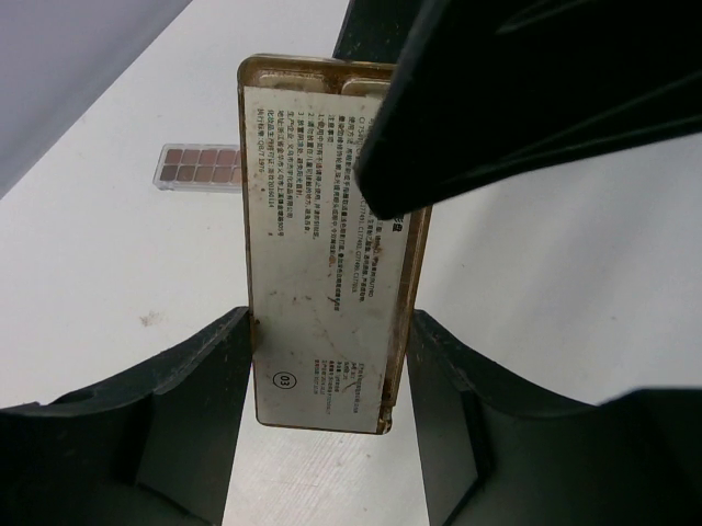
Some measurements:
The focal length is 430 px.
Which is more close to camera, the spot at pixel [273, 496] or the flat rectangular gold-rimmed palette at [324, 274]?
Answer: the flat rectangular gold-rimmed palette at [324, 274]
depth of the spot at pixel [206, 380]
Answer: 9.9 cm
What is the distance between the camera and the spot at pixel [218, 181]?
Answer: 45.1 cm
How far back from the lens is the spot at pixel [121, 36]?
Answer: 53.9 cm
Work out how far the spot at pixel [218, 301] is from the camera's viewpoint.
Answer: 41.0 cm
